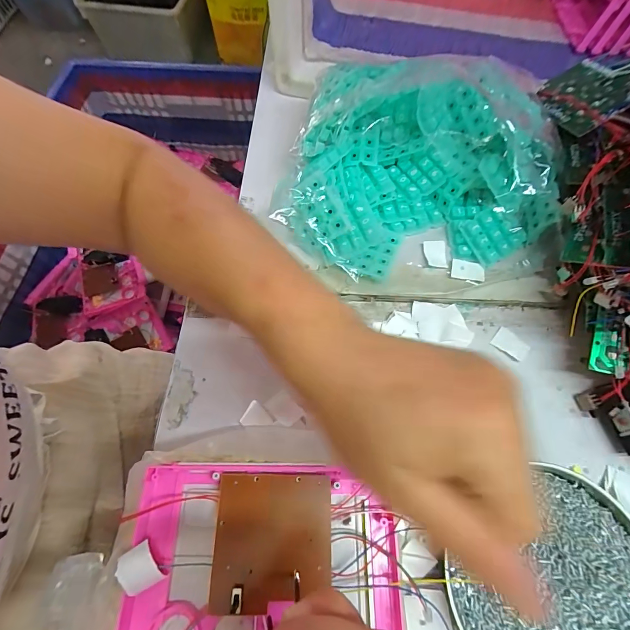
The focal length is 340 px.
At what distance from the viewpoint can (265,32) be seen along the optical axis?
129.0cm

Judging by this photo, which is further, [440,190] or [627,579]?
[440,190]

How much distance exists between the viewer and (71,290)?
33.05 inches

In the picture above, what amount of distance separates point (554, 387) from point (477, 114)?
25.7cm

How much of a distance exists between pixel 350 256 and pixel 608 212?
205mm

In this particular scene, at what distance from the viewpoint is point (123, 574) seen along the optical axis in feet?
0.659

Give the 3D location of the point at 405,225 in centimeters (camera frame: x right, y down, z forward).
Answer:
(9.0, -8.9, 34.1)

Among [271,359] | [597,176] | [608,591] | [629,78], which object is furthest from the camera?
[629,78]

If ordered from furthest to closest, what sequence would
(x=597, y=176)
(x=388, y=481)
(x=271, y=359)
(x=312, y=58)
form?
(x=312, y=58) > (x=597, y=176) > (x=271, y=359) > (x=388, y=481)

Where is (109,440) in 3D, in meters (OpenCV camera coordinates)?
(-0.203, 0.124, 0.340)

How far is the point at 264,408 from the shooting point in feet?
0.934

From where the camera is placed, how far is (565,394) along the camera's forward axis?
29.0 centimetres

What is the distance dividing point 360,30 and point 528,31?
0.230m

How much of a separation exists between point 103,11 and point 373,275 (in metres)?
1.893

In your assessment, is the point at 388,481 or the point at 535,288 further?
the point at 535,288

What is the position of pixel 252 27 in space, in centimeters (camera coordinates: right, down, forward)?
(-23.5, -108.3, 129.5)

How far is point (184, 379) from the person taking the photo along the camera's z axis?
0.297 m

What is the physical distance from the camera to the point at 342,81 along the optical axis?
1.044 ft

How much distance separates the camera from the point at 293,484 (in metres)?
0.229

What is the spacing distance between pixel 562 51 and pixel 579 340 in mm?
419

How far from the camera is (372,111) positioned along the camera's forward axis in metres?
0.319

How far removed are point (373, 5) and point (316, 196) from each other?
40.0cm

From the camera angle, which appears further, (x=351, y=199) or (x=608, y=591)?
(x=351, y=199)
